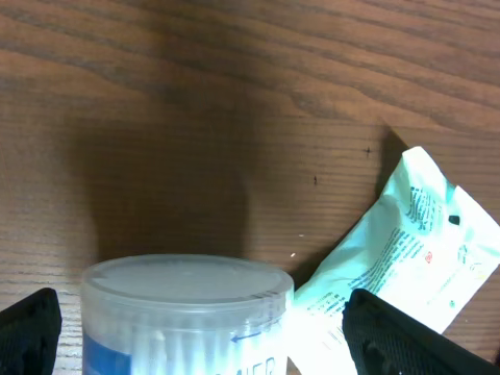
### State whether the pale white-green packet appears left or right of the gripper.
right

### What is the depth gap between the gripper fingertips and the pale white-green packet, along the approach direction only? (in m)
0.060 metres

